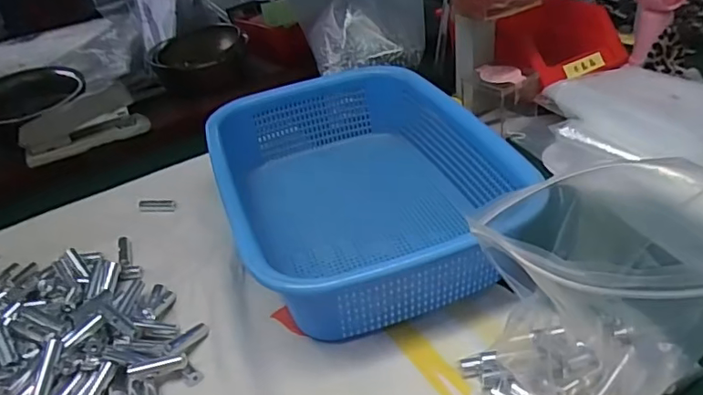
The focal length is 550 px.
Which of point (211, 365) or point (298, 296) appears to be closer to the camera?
point (298, 296)

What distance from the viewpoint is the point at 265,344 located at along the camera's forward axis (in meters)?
0.37

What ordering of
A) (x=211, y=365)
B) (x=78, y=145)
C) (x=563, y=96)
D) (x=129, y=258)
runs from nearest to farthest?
(x=211, y=365), (x=129, y=258), (x=563, y=96), (x=78, y=145)

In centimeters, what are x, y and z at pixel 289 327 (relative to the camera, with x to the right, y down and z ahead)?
(-4.3, 8.9, 38.4)

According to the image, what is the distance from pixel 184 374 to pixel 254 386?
0.05m

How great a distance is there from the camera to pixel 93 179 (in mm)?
614

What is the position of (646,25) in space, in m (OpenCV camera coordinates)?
(0.332, -0.193, 0.611)

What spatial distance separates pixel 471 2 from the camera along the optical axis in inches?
19.31

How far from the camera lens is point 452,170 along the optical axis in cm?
47.8

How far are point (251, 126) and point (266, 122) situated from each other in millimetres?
16

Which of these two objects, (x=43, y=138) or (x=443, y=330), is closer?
(x=443, y=330)

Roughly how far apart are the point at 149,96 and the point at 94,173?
119 millimetres

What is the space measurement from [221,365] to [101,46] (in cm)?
61.5

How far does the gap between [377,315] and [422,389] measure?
0.182 ft

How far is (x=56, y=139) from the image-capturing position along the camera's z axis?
0.58 m

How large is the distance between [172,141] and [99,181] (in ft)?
0.37

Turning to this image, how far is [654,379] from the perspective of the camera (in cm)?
29.9

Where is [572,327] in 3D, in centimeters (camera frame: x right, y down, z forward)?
(13.4, 7.9, 33.2)

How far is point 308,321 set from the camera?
35.5 centimetres

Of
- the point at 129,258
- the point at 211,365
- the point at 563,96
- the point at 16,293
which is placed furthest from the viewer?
the point at 563,96

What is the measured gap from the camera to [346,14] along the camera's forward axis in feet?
2.02

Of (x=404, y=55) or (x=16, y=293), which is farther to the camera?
(x=404, y=55)

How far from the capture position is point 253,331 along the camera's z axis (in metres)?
0.38
